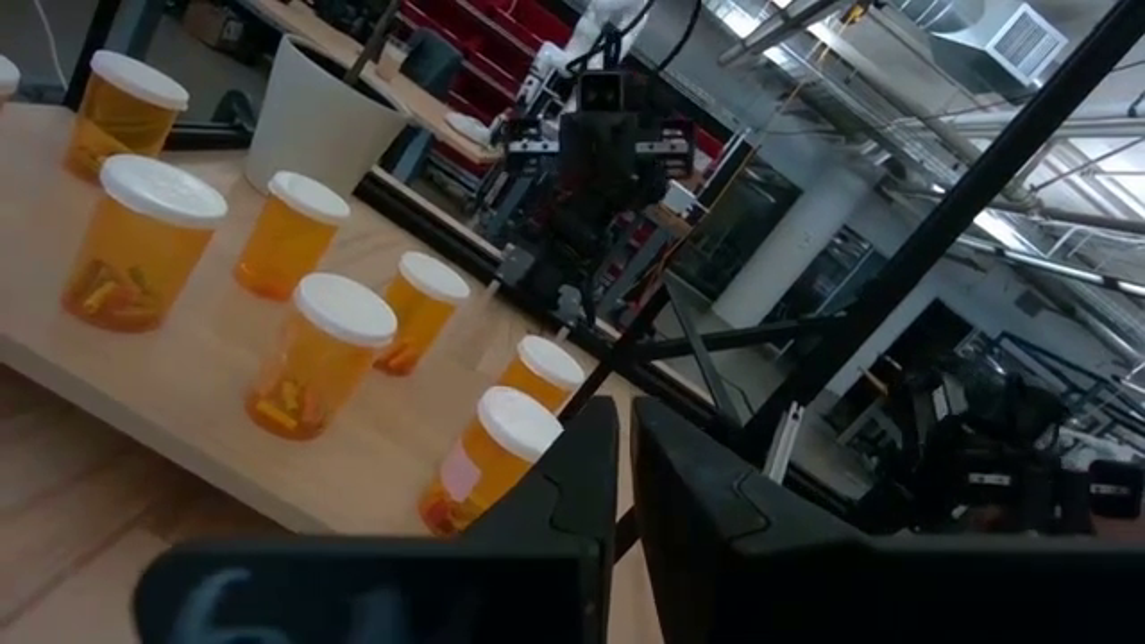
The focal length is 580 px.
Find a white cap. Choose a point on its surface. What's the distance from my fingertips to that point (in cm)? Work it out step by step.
Where the fingertips would meet: pixel (630, 428), depth: about 11.0 cm
White cap: pixel (340, 305), depth: about 24.9 cm
Forward = object depth - fingertip depth = 24.9 - 11.0 = 13.9 cm
Right of the fingertips: about -11.2 cm
Down from the fingertips: about -2.9 cm
Straight-line distance = sqrt(forward^2 + right^2 + down^2) = sqrt(13.9^2 + (-11.2)^2 + (-2.9)^2) = 18.1 cm
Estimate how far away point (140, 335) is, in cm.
25.7
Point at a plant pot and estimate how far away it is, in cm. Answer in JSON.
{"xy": [331, 124], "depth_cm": 53.8}
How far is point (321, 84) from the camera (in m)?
0.521
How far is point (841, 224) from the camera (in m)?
4.437
